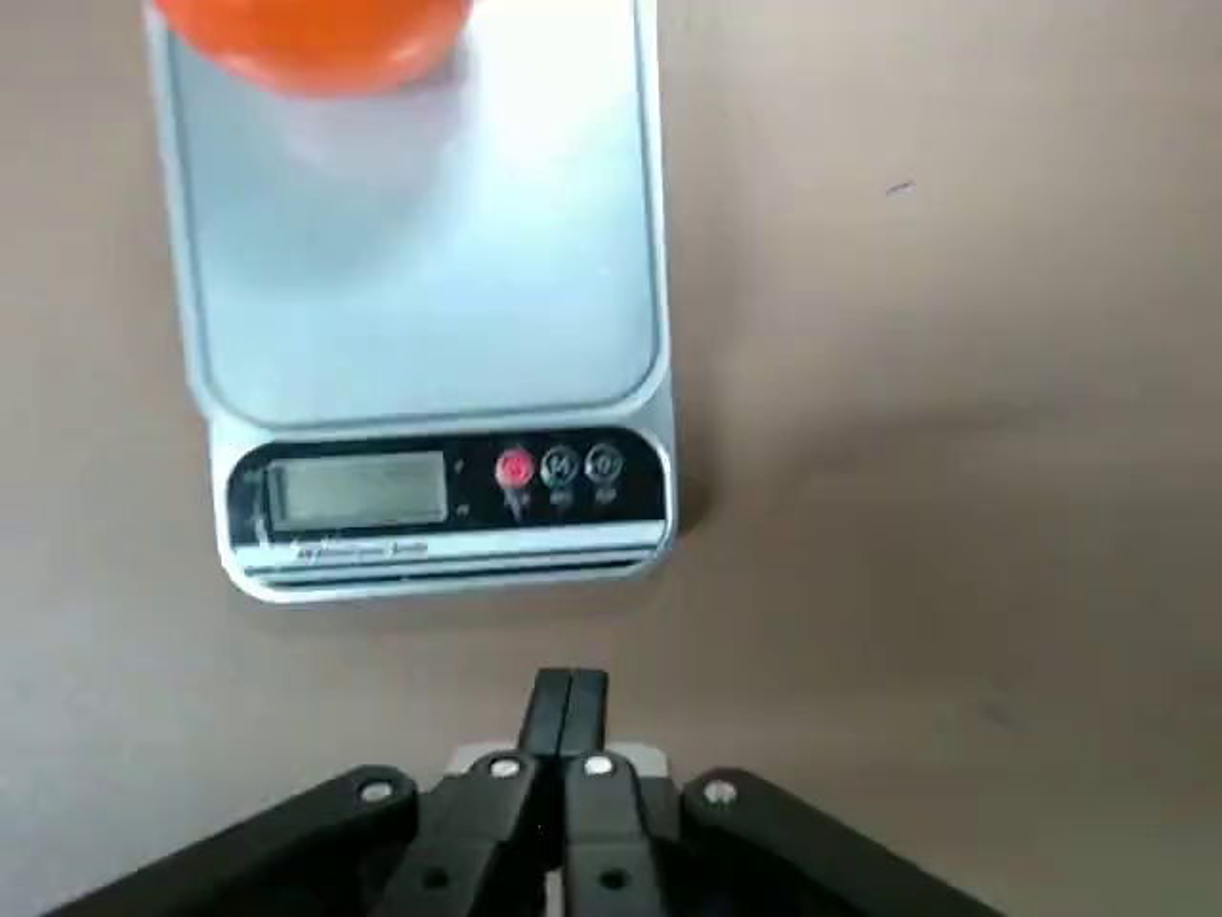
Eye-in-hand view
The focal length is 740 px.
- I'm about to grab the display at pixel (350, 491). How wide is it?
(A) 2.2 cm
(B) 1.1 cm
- A
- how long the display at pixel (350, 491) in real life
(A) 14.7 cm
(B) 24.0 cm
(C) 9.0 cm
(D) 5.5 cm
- D
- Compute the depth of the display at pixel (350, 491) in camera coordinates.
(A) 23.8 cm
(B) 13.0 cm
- A
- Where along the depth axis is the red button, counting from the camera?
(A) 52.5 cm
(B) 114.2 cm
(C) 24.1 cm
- C
